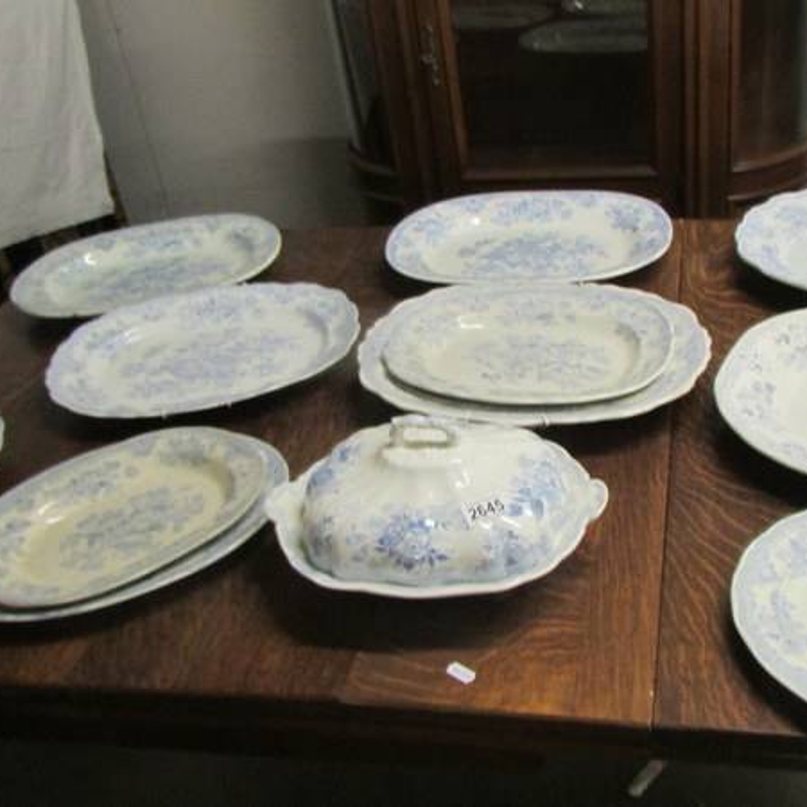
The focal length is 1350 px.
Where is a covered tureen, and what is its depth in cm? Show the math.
Position in the image: (434, 508)
Endpoints: (273, 519), (607, 497)
Span in pixels = √((607 - 273)² + (519 - 497)²) = 335 px
Real span ≈ 27.6 cm
Depth = focal length × real span / span in pixels = 1350 × 27.6 / 335 = 111.2 cm
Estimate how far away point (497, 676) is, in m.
1.07
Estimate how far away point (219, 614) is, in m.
1.15
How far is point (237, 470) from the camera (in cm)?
128.0
